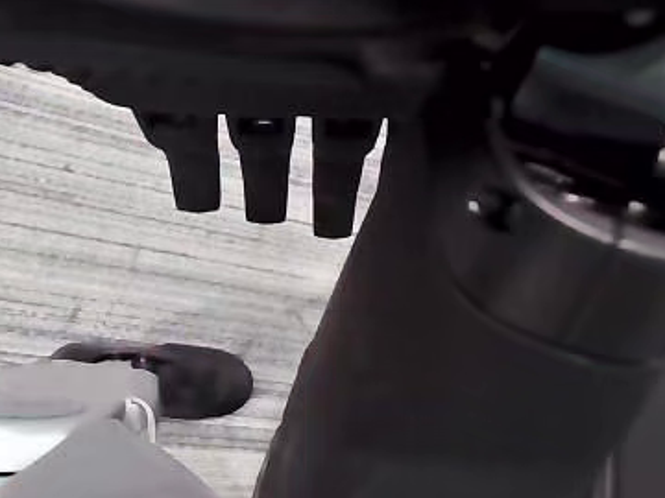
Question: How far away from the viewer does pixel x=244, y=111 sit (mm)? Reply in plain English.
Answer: The camera sees pixel x=244, y=111 at a depth of 73 mm.

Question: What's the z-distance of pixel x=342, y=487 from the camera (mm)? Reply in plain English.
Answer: The distance between the lens and pixel x=342, y=487 is 81 mm.

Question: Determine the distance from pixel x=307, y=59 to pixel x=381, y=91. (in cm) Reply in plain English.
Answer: The real-world distance between pixel x=307, y=59 and pixel x=381, y=91 is approximately 1.0 cm.

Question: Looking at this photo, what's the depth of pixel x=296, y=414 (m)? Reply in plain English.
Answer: Pixel x=296, y=414 is at a depth of 0.088 m.

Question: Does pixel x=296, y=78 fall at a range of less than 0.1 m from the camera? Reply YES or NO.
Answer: YES

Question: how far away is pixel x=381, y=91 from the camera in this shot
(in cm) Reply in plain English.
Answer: Seen from the camera, pixel x=381, y=91 lies at a depth of 6.5 cm.

